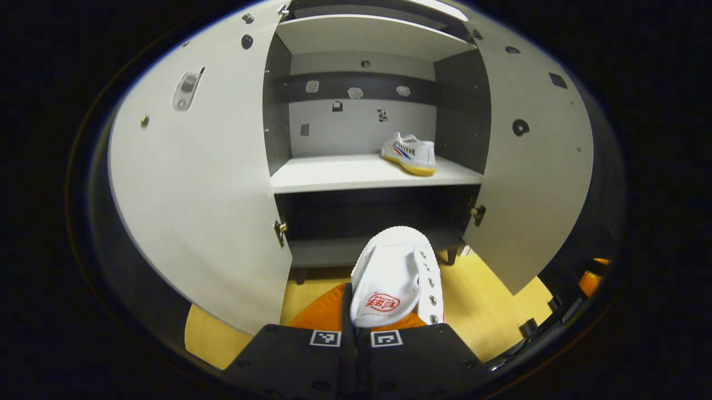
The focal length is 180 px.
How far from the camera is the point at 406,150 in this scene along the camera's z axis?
349mm

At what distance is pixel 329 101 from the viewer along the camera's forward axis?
46.1 centimetres

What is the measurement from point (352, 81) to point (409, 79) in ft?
0.638

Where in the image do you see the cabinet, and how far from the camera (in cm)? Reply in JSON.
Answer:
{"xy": [367, 173], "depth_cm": 35.6}

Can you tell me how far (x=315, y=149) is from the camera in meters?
0.534

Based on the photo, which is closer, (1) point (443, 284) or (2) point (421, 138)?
(1) point (443, 284)

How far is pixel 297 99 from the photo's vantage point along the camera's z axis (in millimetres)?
441

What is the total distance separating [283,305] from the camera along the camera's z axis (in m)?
0.360

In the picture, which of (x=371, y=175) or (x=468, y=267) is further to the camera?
(x=468, y=267)

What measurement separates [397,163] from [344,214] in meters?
0.243

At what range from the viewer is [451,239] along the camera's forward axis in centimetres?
41.7

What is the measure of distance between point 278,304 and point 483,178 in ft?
1.683

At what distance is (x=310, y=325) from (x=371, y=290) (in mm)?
51

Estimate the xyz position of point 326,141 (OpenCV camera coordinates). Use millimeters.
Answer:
(-93, -213, 527)

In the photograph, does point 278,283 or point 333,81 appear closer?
point 278,283

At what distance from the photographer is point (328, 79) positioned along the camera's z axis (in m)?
0.422

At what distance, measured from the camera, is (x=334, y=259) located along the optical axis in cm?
37.5

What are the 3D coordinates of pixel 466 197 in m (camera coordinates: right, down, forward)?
(0.288, -0.011, 0.397)
